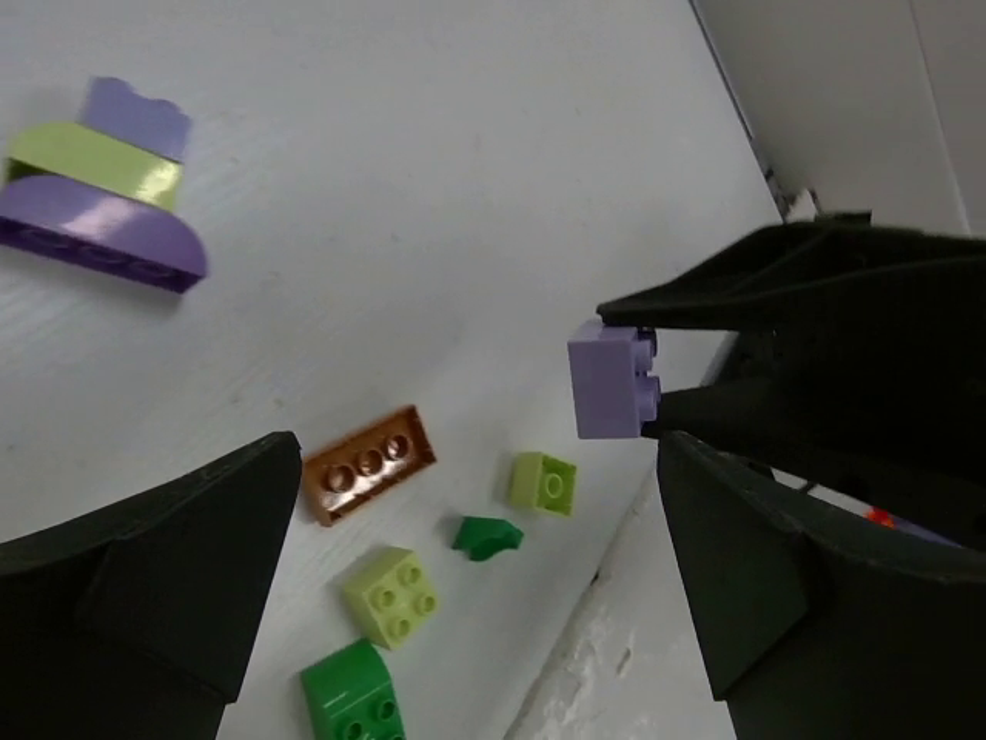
- What's the spacing between the jaw tips and the lilac brick at (610, 358), in centimeters? Roughly is fine. Return JSON.
- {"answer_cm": 5}
